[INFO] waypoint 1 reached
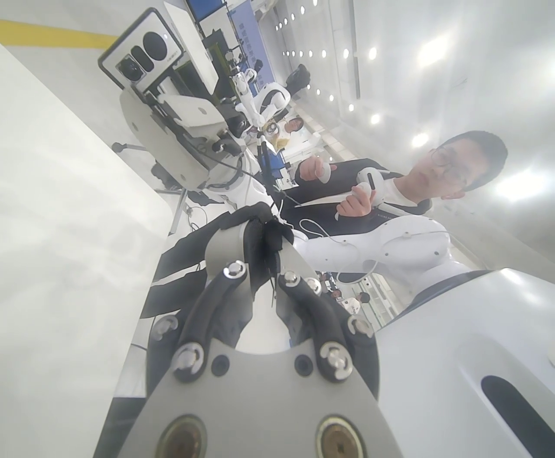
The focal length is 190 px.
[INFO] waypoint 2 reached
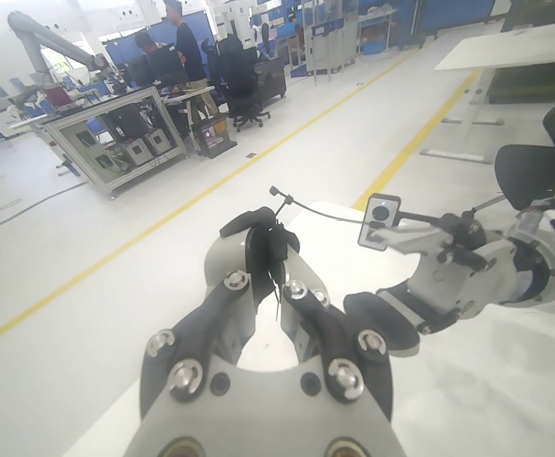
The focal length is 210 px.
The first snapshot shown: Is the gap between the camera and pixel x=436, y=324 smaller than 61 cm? yes
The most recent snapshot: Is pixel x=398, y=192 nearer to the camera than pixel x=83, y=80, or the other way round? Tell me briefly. Pixel x=398, y=192 sits closer.
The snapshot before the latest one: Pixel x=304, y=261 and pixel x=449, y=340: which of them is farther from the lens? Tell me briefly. Pixel x=449, y=340 is the farther one.
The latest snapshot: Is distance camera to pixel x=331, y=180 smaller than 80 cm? no
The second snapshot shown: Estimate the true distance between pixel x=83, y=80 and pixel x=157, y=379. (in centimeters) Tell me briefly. Around 455.6 cm.
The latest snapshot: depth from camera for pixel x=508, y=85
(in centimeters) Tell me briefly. 224.5 cm from the camera.
